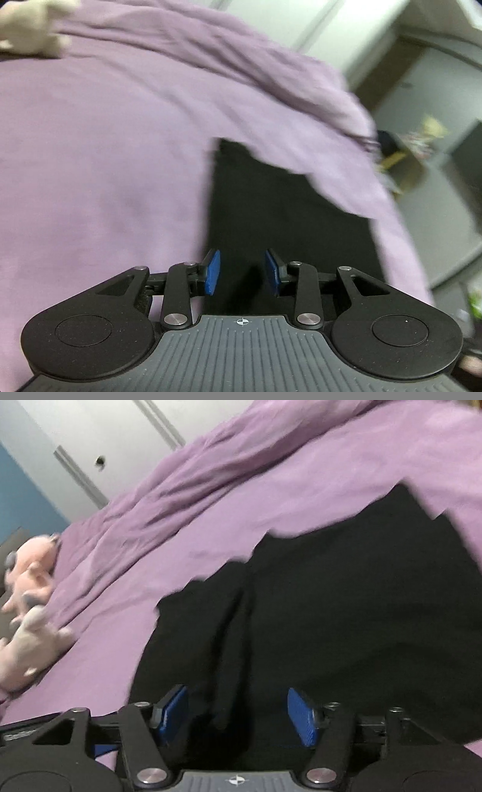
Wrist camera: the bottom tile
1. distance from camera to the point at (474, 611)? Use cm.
13.1
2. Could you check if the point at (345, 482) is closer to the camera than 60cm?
Yes
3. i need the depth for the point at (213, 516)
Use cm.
61.9
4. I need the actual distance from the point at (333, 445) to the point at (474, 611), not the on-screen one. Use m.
0.515
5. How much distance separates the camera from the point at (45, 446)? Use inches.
66.6
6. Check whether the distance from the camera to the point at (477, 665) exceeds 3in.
Yes
